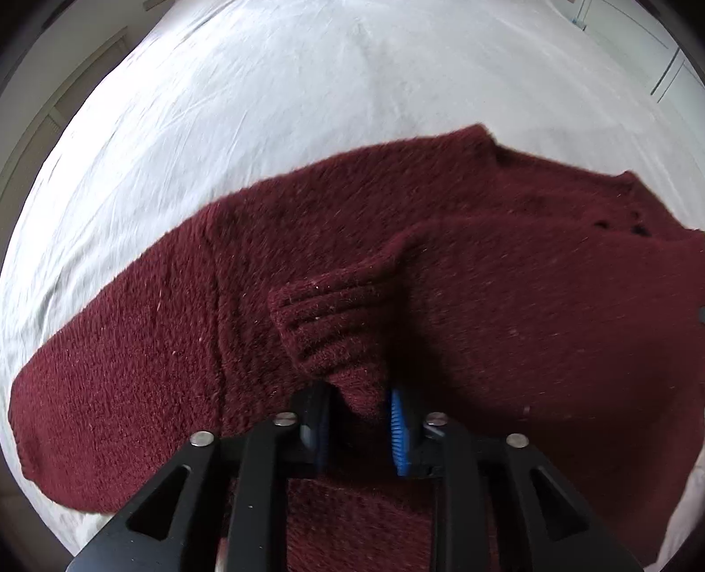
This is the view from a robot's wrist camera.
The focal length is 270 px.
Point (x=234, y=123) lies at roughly 6.5 inches from the camera.
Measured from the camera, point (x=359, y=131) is 6.4 inches away.
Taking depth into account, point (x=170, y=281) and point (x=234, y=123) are 5.0 inches apart.
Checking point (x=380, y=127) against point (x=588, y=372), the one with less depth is point (x=588, y=372).
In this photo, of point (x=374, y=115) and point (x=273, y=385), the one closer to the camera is point (x=273, y=385).
